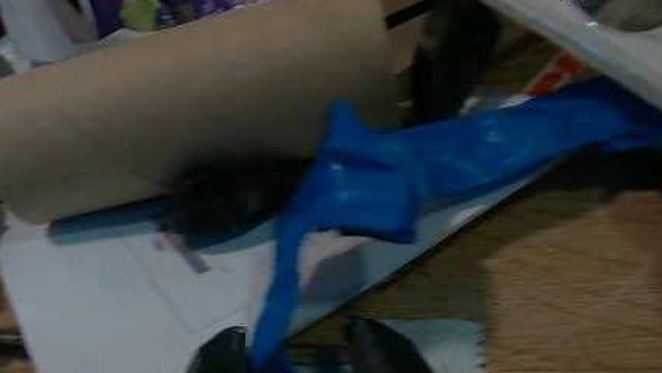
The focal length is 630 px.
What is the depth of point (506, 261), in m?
0.127
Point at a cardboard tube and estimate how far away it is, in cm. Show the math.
Position in the image: (200, 97)
Edges: (190, 22), (229, 157)
Size in the image = sqrt((229 - 190)^2 + (157 - 22)^2) = 141 px
Actual size: about 3.0 cm
Distance from the camera = focal length * actual size / size in the image = 630 * 3.0 / 141 = 13.4 cm
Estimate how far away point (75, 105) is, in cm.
13.4
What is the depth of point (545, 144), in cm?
12.5
